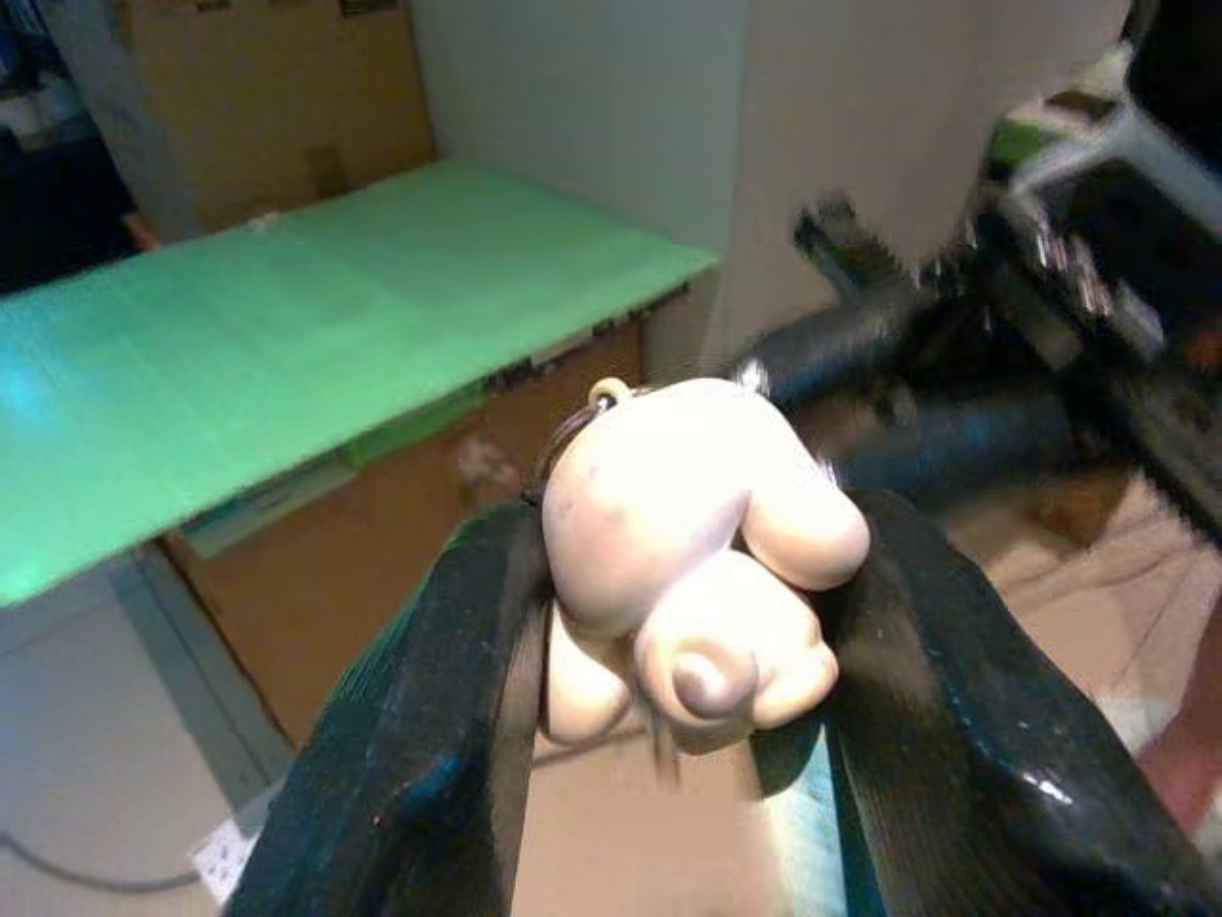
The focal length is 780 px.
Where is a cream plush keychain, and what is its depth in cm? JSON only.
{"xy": [680, 612], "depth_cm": 8.1}
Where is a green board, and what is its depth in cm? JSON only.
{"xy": [180, 373], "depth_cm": 63.6}
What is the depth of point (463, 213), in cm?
86.4
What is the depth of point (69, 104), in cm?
106.4
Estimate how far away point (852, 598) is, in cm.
8.3
